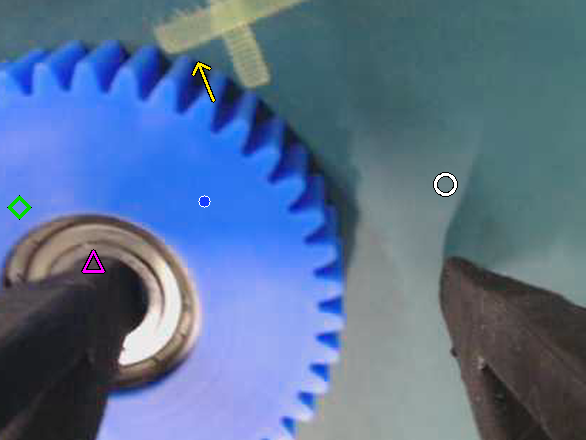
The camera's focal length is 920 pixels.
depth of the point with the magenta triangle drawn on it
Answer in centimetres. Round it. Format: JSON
{"answer_cm": 15}
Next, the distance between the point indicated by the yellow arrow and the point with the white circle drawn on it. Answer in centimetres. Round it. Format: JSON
{"answer_cm": 5}
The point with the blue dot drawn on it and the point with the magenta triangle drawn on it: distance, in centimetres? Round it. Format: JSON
{"answer_cm": 2}
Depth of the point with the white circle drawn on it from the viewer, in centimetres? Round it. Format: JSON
{"answer_cm": 17}
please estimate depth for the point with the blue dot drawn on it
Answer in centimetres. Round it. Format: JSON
{"answer_cm": 15}
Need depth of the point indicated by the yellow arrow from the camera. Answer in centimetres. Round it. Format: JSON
{"answer_cm": 16}
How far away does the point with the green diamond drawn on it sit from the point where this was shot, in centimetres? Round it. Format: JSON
{"answer_cm": 15}
